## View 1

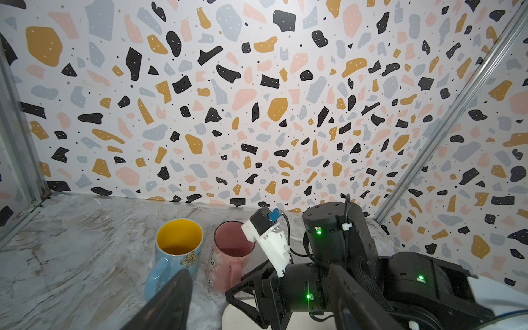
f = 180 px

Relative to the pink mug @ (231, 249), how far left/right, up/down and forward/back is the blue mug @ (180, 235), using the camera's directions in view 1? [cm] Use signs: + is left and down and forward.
[10.2, -4.4, -4.4]
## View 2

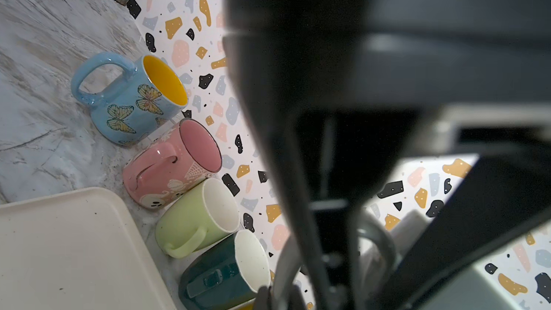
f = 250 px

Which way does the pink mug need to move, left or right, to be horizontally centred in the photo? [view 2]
right
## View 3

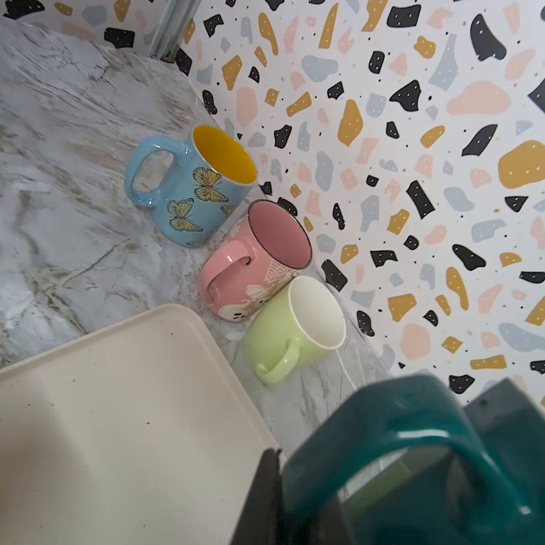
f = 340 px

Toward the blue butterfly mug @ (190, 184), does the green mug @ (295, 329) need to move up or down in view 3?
up
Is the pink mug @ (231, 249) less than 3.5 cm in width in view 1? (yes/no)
no
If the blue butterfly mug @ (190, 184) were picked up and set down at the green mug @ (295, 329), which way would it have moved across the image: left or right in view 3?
right
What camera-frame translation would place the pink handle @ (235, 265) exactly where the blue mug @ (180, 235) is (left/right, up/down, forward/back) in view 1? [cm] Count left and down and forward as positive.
[12.2, -3.7, 4.7]
